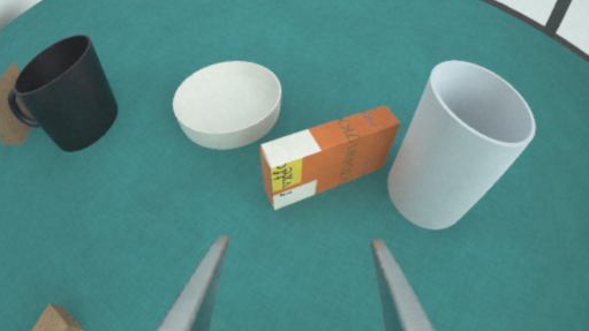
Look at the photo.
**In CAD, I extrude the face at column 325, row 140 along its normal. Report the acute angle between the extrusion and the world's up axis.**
Roughly 1°

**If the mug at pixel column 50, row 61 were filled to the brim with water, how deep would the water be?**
Roughly 80 millimetres

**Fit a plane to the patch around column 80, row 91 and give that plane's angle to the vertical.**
Roughly 1°

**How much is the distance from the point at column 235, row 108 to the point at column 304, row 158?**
Roughly 119 millimetres

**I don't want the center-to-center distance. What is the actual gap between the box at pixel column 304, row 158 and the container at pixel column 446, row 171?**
Roughly 7 millimetres

